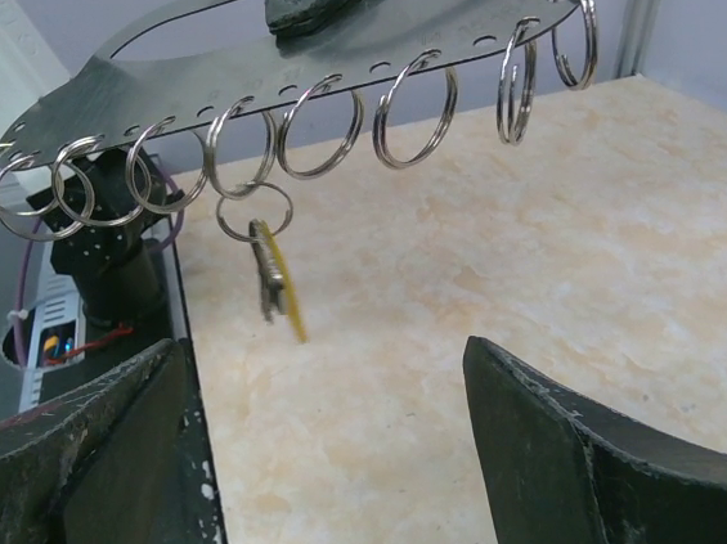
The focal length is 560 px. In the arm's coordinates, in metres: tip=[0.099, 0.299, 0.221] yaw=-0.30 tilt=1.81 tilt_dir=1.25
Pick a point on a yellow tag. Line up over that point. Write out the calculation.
Yellow tag: pixel (265, 232)
Where the gripper would land: below the image
Offset right in the image ≈ -0.079 m
Offset up in the image ≈ 0.377 m
Image right, in the arm's axes = (cos(yaw), sin(yaw)) = (cos(-0.30), sin(-0.30)) = (0.955, -0.296)
Image up, in the arm's axes = (-sin(yaw), cos(yaw)) = (0.296, 0.955)
Move = offset right * image right + offset up * image up = -0.079 * (0.955, -0.296) + 0.377 * (0.296, 0.955) = (0.036, 0.383) m
Target = tip + move = (0.099, 0.299) + (0.036, 0.383) = (0.135, 0.682) m
Distance to move = sqrt(0.036^2 + 0.383^2) = 0.385 m
Lined up to begin with (within 0.02 m)? 0.385 >= 0.02, so no
